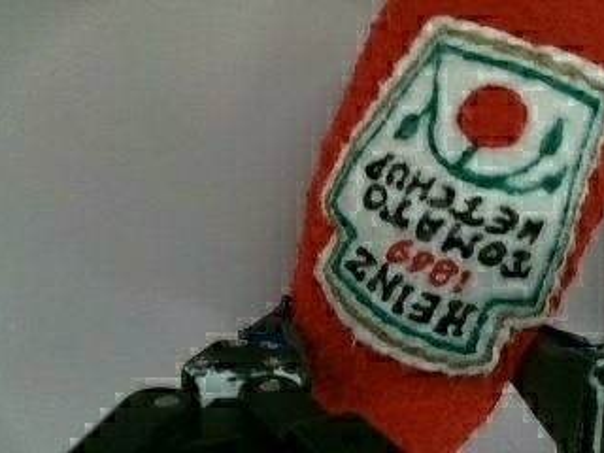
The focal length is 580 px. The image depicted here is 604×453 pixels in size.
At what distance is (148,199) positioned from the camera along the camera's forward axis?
0.581 ft

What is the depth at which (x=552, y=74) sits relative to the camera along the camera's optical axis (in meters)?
0.119

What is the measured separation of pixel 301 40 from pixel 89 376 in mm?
123

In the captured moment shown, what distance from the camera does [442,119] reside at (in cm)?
12.3

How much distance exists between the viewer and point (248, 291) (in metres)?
0.181

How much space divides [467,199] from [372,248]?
23 millimetres

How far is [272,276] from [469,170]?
0.251 feet

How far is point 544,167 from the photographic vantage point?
12.4cm

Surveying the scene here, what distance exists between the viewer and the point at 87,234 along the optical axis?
0.583ft

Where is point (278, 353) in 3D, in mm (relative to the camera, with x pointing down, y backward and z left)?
(27, -124, 5)

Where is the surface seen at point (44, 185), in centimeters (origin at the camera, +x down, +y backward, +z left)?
(-1.2, -17.6, 7.9)

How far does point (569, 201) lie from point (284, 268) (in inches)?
3.33

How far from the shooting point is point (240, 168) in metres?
0.177

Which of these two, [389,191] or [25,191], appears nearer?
[389,191]

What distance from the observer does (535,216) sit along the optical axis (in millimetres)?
127

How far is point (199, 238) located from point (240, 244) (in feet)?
0.043

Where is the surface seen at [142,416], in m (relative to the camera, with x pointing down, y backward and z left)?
(0.032, -0.098, 0.027)

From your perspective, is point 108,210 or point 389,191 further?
point 108,210

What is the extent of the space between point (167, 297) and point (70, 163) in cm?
5.1

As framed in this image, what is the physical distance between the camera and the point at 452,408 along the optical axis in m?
0.140

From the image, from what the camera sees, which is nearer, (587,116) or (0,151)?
(587,116)
